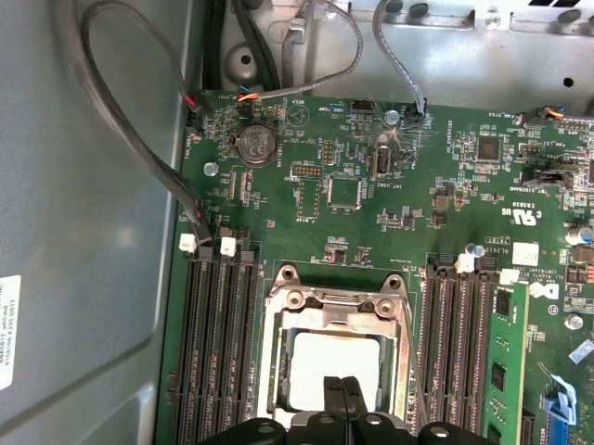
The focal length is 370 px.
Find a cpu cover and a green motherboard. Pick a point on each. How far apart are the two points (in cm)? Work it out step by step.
Cpu cover: pixel (329, 298), depth ≈ 18.6 cm
Green motherboard: pixel (353, 186), depth ≈ 19.5 cm
Gap across the image ≈ 5.9 cm
Depth gap = 19.5 − 18.6 = 0.9 cm
Total distance = √(gap across the image² + depth gap²) = √(5.9² + 0.9²) = 6.0 cm
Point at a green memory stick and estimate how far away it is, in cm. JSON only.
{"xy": [506, 362], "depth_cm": 16.8}
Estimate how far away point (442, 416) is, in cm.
18.4
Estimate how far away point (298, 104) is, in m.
0.199
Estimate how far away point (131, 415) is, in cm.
17.9
